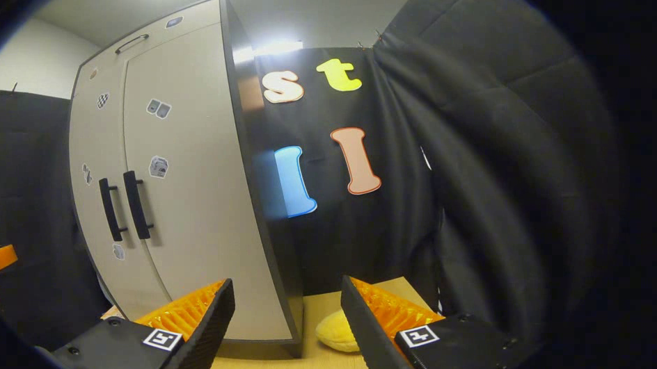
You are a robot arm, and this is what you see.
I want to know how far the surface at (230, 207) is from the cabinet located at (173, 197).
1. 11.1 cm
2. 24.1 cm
1
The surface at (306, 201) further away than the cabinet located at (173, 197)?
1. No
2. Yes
2
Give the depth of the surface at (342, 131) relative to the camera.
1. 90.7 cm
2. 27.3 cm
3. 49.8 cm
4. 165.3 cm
1
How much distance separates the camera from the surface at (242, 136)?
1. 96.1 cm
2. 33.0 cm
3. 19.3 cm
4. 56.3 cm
2
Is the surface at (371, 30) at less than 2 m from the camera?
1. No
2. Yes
2
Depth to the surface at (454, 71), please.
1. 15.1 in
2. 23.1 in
2
